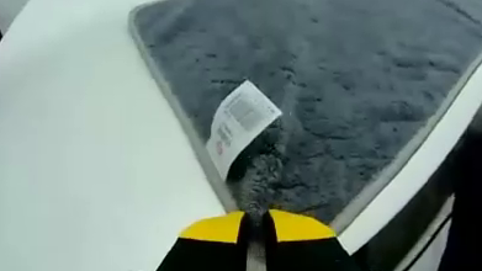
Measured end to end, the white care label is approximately 5 centimetres.
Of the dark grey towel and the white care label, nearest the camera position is the white care label.
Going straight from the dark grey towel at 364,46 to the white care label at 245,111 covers 15 centimetres.
